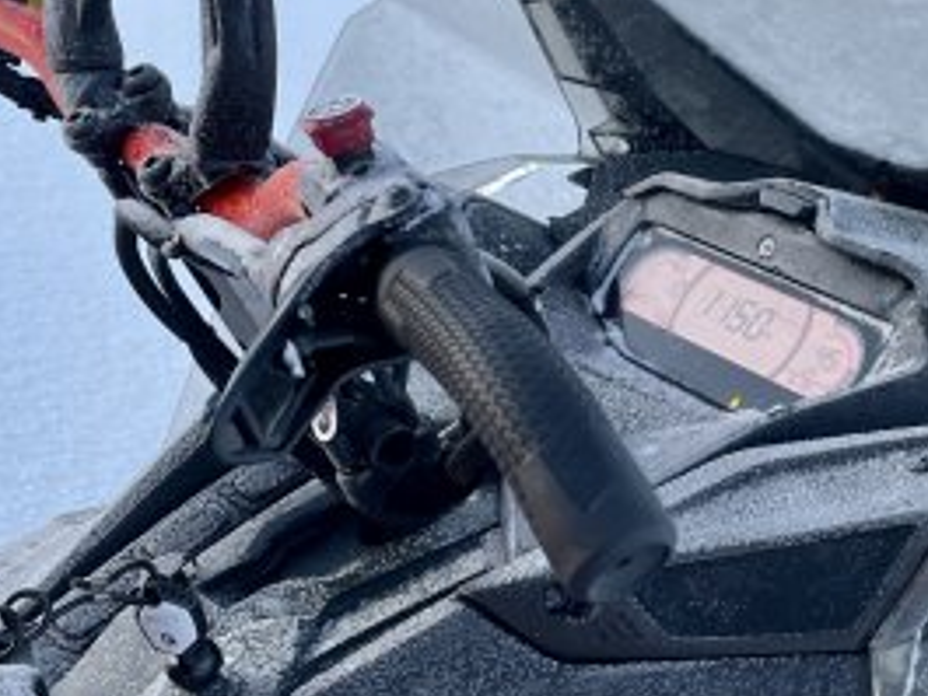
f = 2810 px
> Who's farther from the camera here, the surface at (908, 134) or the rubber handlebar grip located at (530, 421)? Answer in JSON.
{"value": "surface at (908, 134)"}
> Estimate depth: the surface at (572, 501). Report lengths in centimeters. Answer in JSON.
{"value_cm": 85.0}
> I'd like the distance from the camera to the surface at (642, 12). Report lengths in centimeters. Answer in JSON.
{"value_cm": 142.7}
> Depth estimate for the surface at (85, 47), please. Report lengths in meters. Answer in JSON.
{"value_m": 1.099}
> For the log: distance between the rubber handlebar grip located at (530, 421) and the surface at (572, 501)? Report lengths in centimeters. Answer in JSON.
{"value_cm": 3.0}
